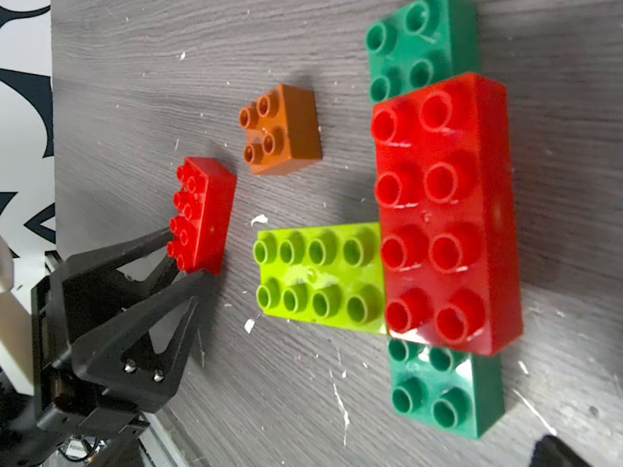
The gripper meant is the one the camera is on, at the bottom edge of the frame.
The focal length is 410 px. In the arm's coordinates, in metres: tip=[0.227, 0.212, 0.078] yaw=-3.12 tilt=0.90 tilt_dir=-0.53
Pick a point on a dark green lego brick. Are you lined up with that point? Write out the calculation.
Dark green lego brick: at (447, 386)
Spot straight below the gripper: (450, 394)
Offset right in the picture ≈ -0.003 m
Offset up in the picture ≈ 0.001 m
Picture right, in the arm's axes = (cos(yaw), sin(yaw)) = (cos(-3.12), sin(-3.12)) = (-1.000, -0.022)
Picture up, in the arm's axes = (-sin(yaw), cos(yaw)) = (0.022, -1.000)
Move = offset right × picture right + offset up × picture up = -0.003 × (-1.000, -0.022) + 0.001 × (0.022, -1.000) = (0.003, -0.001) m
New position = tip + move = (0.227, 0.212) + (0.003, -0.001) = (0.230, 0.211) m
Distance to move = √(0.003² + (-0.001)²) = 0.003 m
Lined up (within 0.02 m)? 0.003 < 0.02, so yes
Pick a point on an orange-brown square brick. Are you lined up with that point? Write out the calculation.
Orange-brown square brick: at (280, 126)
Spot straight below the gripper: (450, 394)
Offset right in the picture ≈ -0.088 m
Offset up in the picture ≈ 0.086 m
Picture right, in the arm's axes = (cos(yaw), sin(yaw)) = (cos(-3.12), sin(-3.12)) = (-1.000, -0.022)
Picture up, in the arm's axes = (-sin(yaw), cos(yaw)) = (0.022, -1.000)
Move = offset right × picture right + offset up × picture up = -0.088 × (-1.000, -0.022) + 0.086 × (0.022, -1.000) = (0.090, -0.084) m
New position = tip + move = (0.227, 0.212) + (0.090, -0.084) = (0.317, 0.128) m
Distance to move = √(0.090² + (-0.084)²) = 0.123 m
Lined up (within 0.02 m)? 0.123 ≥ 0.02, so no
